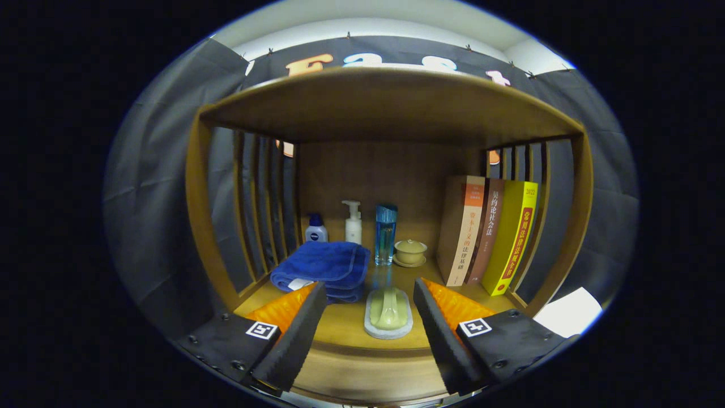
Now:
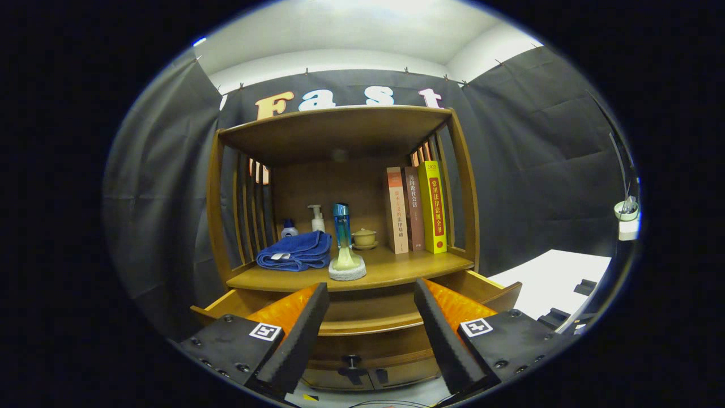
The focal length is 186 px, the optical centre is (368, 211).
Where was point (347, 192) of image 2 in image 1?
[397, 189]
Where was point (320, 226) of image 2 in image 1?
[356, 231]
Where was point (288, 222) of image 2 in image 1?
[315, 219]
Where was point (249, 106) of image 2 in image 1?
[279, 69]
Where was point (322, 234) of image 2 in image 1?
[358, 251]
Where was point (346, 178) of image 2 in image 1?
[399, 169]
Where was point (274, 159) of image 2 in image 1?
[302, 134]
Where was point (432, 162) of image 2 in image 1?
[532, 185]
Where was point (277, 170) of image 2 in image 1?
[305, 147]
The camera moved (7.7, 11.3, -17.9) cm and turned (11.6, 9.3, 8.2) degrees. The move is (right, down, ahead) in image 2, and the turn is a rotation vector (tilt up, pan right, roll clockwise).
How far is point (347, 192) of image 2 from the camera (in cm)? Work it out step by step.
In image 1: (397, 189)
Lens distortion: small
Corrected for the turn = (397, 189) rotated by (-11.6, -9.3, -8.2) degrees = (366, 225)
Disparity in y = 225 - 192 = 33 px
Pixels from centre = 225 - 211 = 14 px
Depth = (focal length * move down - pixels from centre * move ahead) / disparity = (186 * 11.3 - 14 * (-17.9)) / 33 = (2101.8 - (-250.6)) / 33 = 2352.4 / 33 = 71.3 cm
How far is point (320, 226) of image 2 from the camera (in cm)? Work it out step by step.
In image 1: (356, 231)
Lens distortion: small
Corrected for the turn = (356, 231) rotated by (-11.6, -9.3, -8.2) degrees = (330, 275)
Disparity in y = 275 - 226 = 49 px
Pixels from centre = 275 - 211 = 64 px
Depth = (focal length * move down - pixels from centre * move ahead) / disparity = (186 * 11.3 - 64 * (-17.9)) / 49 = (2101.8 - (-1145.6)) / 49 = 3247.4 / 49 = 66.3 cm
